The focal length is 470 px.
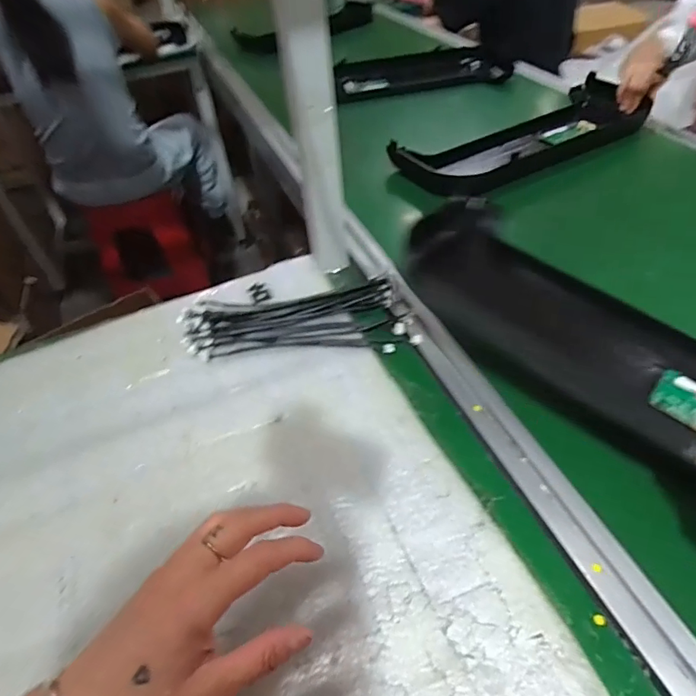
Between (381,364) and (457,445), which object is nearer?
(457,445)

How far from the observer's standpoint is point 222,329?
0.564 meters

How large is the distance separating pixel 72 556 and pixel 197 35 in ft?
5.951

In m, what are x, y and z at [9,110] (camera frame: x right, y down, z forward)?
(-1.443, -1.013, 2.018)

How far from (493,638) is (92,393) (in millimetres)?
441

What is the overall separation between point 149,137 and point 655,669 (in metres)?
1.675

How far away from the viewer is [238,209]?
212.5 centimetres

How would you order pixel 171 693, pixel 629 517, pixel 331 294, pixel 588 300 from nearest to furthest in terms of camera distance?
pixel 171 693
pixel 629 517
pixel 588 300
pixel 331 294

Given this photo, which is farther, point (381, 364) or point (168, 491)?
point (381, 364)

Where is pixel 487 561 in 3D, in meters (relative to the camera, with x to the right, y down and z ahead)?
(0.109, 0.166, 0.369)

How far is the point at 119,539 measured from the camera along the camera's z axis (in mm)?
405

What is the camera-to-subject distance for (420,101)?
3.847ft

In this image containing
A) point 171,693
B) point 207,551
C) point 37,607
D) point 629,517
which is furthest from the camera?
point 629,517

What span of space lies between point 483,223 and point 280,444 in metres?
0.343

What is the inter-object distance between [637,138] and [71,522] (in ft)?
3.379

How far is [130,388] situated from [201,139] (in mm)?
1590

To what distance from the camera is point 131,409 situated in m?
0.497

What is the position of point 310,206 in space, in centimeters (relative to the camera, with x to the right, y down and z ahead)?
(-4.7, -17.8, 59.2)

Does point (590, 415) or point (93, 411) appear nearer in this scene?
point (590, 415)

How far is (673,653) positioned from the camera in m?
0.326

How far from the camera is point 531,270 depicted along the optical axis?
490 mm

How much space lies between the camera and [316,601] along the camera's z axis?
35.9 cm

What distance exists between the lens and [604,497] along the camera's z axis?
420 millimetres
